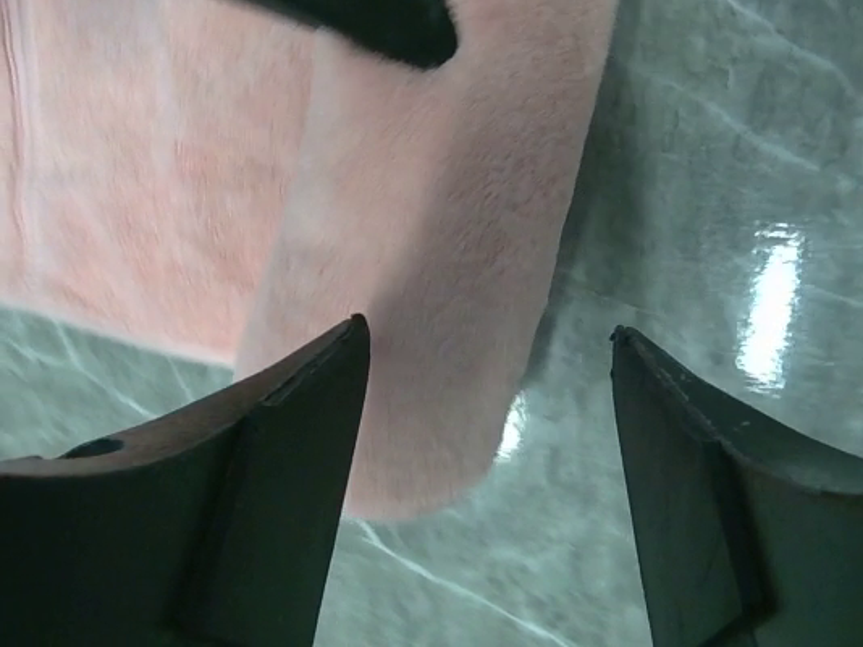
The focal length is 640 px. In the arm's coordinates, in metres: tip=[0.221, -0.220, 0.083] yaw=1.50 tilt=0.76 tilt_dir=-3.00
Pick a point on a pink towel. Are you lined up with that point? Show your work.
Pink towel: pixel (228, 181)
Where the gripper would land if lowered vertically: (515, 311)
Gap right in the image ≈ -0.118 m
Gap up in the image ≈ 0.034 m
Image right, in the arm's axes = (cos(yaw), sin(yaw)) = (cos(1.50), sin(1.50)) = (0.071, 0.997)
Image up, in the arm's axes = (-sin(yaw), cos(yaw)) = (-0.997, 0.071)
Move = gap right * image right + gap up * image up = -0.118 * (0.071, 0.997) + 0.034 * (-0.997, 0.071) = (-0.042, -0.115) m
New position = tip + move = (0.221, -0.220) + (-0.042, -0.115) = (0.179, -0.335) m
Length of the move = sqrt((-0.042)^2 + (-0.115)^2) = 0.122 m
Lined up (within 0.02 m)? 0.122 >= 0.02, so no
